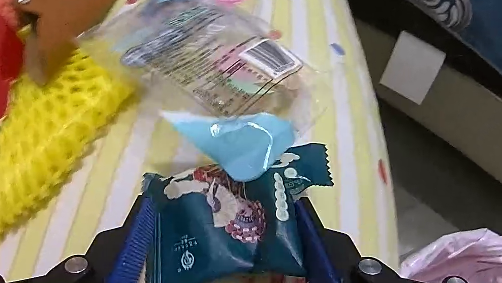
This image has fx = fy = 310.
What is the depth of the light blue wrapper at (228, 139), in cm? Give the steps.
Actual size: about 2.4 cm
Edge pixels: (228, 174), (229, 117)
Size in pixels = sqrt((229 - 228)^2 + (174 - 117)^2) = 57 px
Distance = focal length * actual size / size in pixels = 310 * 2.4 / 57 = 13.1 cm
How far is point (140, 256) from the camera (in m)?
0.10
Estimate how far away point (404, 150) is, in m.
0.61
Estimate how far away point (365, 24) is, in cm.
44.7
